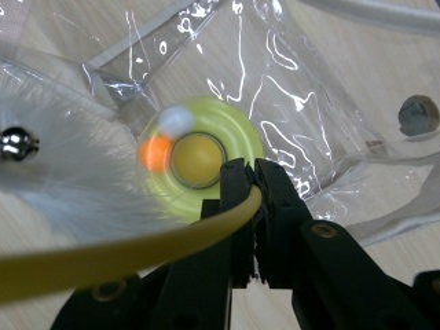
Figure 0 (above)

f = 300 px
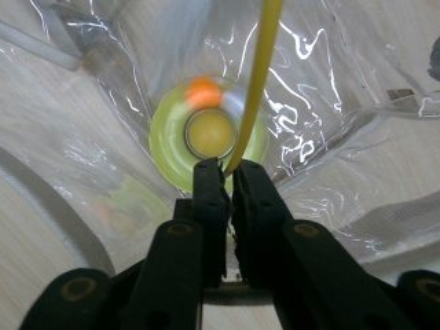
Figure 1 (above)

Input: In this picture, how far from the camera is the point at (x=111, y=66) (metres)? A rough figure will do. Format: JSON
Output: {"answer_m": 0.24}
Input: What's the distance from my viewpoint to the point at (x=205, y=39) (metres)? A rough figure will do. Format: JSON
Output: {"answer_m": 0.25}
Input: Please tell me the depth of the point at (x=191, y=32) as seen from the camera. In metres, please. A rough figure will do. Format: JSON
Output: {"answer_m": 0.24}
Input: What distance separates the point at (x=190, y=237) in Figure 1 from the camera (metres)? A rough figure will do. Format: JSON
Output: {"answer_m": 0.07}
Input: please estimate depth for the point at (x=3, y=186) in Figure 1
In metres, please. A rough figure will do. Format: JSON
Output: {"answer_m": 0.25}
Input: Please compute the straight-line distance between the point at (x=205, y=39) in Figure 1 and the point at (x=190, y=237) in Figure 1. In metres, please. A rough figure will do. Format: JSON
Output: {"answer_m": 0.22}
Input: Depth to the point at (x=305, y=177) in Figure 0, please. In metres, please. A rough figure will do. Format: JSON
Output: {"answer_m": 0.31}
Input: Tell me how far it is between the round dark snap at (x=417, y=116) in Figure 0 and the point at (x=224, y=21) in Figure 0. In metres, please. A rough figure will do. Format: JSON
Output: {"answer_m": 0.23}
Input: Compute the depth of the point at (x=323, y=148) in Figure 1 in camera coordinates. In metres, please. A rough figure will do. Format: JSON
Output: {"answer_m": 0.27}
